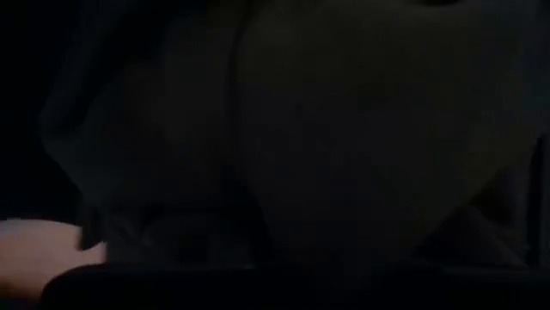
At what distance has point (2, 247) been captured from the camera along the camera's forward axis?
10.79 inches

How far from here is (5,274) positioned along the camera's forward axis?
0.893ft

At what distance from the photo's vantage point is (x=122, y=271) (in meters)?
0.04

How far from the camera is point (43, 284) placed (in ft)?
0.87

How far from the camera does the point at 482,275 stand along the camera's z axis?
0.04m

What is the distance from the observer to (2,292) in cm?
27.0
